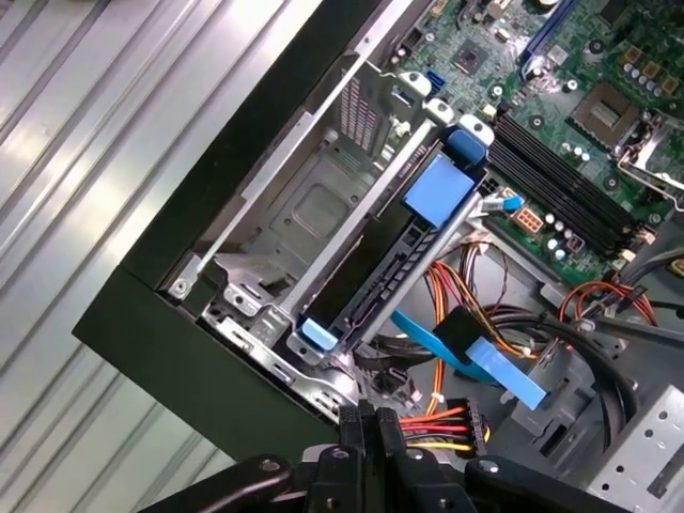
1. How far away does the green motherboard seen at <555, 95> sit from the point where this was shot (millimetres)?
326 millimetres.
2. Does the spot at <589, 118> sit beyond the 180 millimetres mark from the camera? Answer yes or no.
Yes.
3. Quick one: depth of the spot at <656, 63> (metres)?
0.323 metres.
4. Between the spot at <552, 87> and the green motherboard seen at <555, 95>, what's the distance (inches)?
0.3 inches.
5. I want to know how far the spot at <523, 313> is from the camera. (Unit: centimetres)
29.3 centimetres.
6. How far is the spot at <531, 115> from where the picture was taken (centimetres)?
32.6 centimetres.
